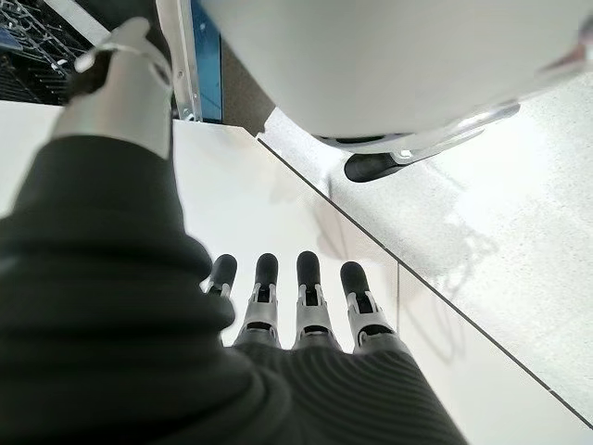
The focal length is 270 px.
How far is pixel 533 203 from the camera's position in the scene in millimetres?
496

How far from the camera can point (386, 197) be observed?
61.5 cm

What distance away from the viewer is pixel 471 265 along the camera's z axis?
56.1cm

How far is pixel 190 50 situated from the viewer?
1.217 feet

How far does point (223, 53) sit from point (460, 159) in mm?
478

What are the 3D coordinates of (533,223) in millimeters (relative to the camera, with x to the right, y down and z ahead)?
(484, -2, 502)

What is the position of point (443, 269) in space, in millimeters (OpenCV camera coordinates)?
(365, 95, 585)

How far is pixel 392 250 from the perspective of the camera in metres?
0.628

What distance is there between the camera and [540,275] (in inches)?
20.05

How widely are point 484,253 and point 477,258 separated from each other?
0.015m

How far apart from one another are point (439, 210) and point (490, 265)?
0.144 m

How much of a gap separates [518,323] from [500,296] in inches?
2.45

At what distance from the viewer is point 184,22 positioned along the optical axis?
0.335 metres

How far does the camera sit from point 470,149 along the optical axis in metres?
0.526
